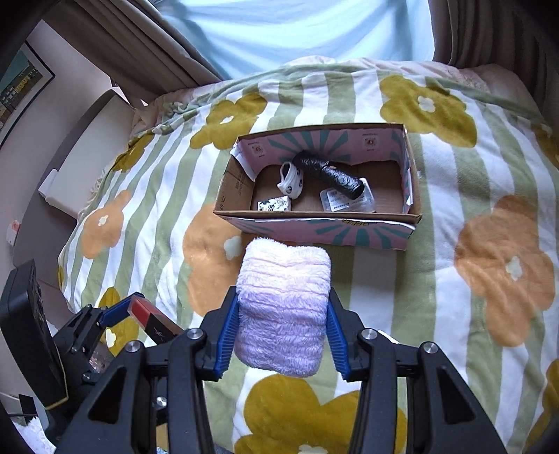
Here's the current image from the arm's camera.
Euclidean distance the surface at (251, 277) to the towel roll at (283, 307)	0.023 m
dist the surface at (341, 324) to the surface at (252, 272)	0.052 m
the surface at (341, 324) distance to camera	0.081 m
distance from camera to the towel roll at (283, 307)	0.099 m
the surface at (252, 272) z-depth	0.110 m
